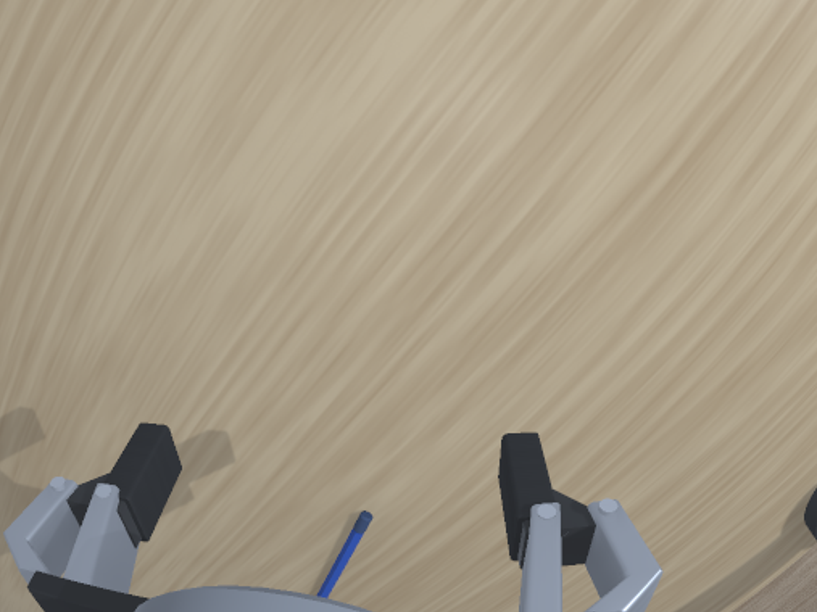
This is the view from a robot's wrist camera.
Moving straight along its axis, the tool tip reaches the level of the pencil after 8 cm.
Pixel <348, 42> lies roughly 14 cm from the fingertips.
